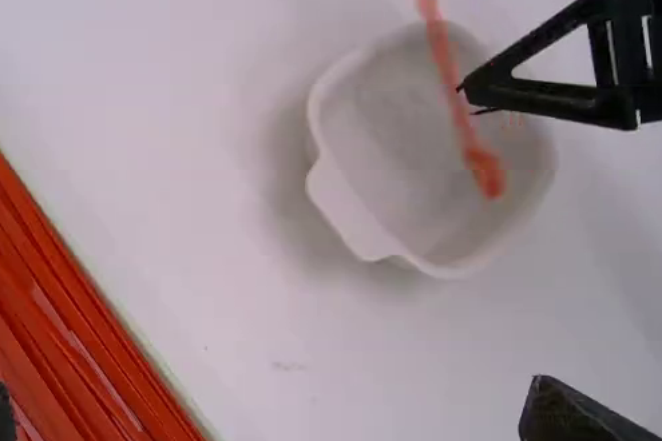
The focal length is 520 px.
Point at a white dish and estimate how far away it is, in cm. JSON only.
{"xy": [391, 185], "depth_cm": 34.2}
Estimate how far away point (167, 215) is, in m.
0.271
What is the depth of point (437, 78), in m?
0.391
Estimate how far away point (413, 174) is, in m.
0.355
